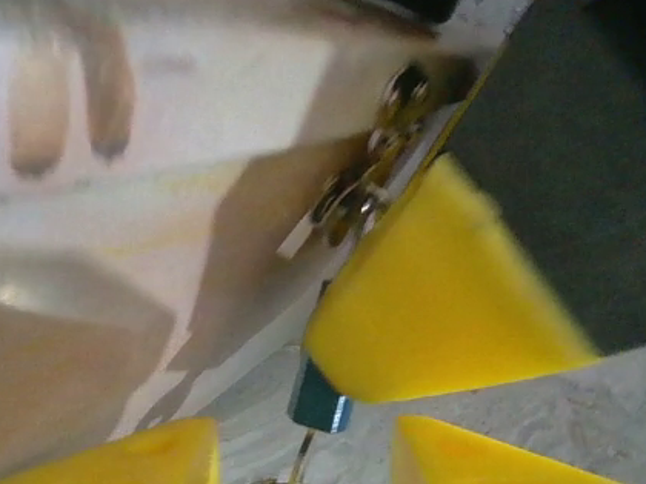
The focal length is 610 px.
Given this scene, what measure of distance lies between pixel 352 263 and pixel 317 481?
0.17 m

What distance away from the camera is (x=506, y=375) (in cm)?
8.8

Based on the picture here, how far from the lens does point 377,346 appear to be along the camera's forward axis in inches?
3.68

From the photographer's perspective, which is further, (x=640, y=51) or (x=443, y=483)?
(x=640, y=51)

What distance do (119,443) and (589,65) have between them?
0.09 meters

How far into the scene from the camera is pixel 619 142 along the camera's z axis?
0.09 meters

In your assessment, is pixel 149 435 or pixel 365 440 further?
pixel 365 440

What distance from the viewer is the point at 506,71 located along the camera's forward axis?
8.9 centimetres

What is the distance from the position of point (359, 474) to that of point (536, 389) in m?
0.16

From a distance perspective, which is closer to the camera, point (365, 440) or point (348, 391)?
point (348, 391)

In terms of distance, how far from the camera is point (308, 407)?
10.0cm

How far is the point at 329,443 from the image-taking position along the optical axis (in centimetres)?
24.9

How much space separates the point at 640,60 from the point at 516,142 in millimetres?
24

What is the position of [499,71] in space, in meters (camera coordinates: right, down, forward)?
(0.026, -0.025, 0.089)

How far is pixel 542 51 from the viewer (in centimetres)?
9.0

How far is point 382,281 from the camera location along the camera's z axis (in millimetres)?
91

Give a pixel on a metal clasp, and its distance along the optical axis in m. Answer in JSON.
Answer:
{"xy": [372, 169], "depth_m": 0.104}

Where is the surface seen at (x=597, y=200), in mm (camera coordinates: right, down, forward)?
(39, -6, 87)

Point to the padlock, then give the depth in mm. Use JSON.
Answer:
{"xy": [319, 403], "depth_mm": 100}
